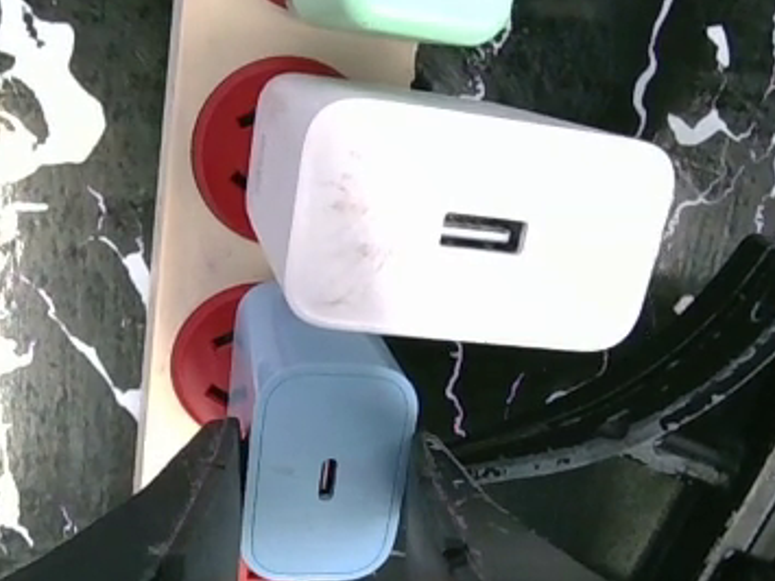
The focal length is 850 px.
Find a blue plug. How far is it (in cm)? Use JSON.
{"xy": [324, 402], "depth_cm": 13.6}
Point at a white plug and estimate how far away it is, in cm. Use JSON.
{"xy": [415, 215], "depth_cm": 11.8}
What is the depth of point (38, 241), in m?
0.196
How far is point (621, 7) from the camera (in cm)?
20.5
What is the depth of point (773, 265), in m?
0.149
